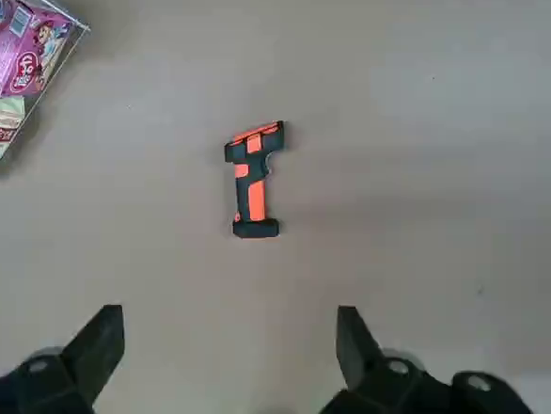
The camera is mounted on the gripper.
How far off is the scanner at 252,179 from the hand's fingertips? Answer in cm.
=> Close to 44.7 centimeters.
